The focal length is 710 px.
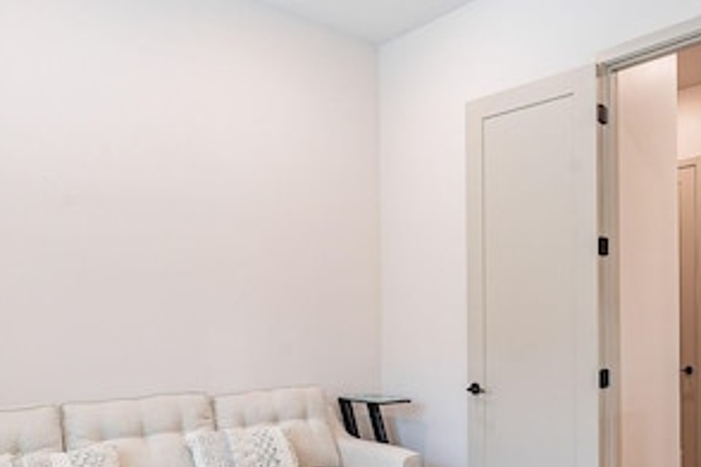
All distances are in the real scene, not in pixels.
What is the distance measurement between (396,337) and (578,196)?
1.56 m

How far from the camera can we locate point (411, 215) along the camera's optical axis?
424cm

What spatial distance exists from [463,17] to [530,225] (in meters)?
1.30

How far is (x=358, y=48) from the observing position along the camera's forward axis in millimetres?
4554

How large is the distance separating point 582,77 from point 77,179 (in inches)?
92.8

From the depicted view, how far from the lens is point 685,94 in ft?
16.6

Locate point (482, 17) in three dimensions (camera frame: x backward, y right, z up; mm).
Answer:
(-3877, 728, 1140)

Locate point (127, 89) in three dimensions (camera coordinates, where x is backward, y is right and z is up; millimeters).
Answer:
(-3760, -1025, 664)

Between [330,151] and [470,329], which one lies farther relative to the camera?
[330,151]

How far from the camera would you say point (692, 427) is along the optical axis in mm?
4607

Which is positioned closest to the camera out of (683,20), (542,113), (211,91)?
(683,20)

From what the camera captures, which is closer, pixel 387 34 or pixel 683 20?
pixel 683 20

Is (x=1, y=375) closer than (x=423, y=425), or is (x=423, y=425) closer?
(x=1, y=375)

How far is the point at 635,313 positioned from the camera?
11.0ft

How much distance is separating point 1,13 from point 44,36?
17 cm

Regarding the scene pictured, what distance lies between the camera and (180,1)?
3952 mm

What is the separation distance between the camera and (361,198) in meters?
4.43

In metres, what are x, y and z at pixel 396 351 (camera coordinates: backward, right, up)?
(-4.26, 0.29, -0.72)

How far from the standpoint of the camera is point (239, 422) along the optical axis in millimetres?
3658

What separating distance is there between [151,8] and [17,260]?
1.39 metres

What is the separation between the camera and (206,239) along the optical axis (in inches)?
152

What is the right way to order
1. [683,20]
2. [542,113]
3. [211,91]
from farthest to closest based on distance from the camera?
[211,91] > [542,113] > [683,20]

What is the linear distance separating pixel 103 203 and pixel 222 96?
860mm
